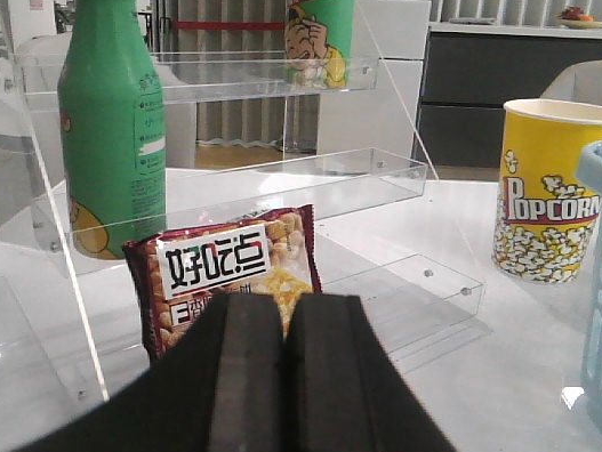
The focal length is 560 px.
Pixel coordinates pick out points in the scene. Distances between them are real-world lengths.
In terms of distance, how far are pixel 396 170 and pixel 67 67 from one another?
0.29m

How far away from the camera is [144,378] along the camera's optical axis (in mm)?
79

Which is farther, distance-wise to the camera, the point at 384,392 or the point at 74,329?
the point at 74,329

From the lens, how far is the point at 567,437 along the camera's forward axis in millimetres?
387

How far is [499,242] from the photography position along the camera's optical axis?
618 millimetres

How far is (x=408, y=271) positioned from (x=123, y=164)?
1.178 ft

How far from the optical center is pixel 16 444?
1.153 feet

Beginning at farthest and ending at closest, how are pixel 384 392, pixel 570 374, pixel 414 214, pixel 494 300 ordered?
pixel 414 214 > pixel 494 300 > pixel 570 374 > pixel 384 392

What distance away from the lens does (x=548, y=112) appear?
591 millimetres

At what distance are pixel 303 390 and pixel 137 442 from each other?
0.079ft

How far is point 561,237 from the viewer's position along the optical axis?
0.57 metres

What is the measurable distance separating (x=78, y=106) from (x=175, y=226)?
9.7cm

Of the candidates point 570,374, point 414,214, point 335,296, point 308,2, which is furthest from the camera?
point 414,214

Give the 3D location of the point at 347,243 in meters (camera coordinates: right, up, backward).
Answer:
(0.056, -0.021, -0.677)

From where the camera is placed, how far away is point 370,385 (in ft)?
0.28

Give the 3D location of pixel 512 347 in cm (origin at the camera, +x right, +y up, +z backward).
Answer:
(17.8, -10.3, -48.5)

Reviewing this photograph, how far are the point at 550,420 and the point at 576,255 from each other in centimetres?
23.9

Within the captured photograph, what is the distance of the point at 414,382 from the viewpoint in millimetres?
434

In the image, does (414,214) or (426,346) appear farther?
(414,214)

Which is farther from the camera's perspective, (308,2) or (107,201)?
(308,2)

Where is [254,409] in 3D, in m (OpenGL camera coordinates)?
(-0.006, -0.025, -0.078)

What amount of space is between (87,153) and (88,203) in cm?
3.3

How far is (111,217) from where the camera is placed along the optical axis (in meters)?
0.36
